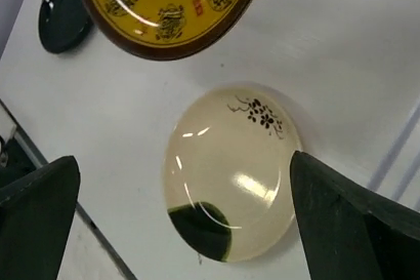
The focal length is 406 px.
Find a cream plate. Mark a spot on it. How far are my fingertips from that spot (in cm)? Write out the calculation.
Where the fingertips would meet: pixel (184, 161), depth ~ 14.9 cm
Cream plate: pixel (232, 171), depth ~ 36.6 cm
Ahead = object depth - fingertip depth = 36.6 - 14.9 = 21.7 cm
Right of the fingertips ~ 3.5 cm
Down from the fingertips ~ 3.8 cm
Distance = sqrt(ahead**2 + right**2 + down**2) = sqrt(21.7**2 + 3.5**2 + 3.8**2) = 22.3 cm
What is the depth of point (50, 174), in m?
0.12
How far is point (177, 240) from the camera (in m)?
0.40
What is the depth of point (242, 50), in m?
0.39
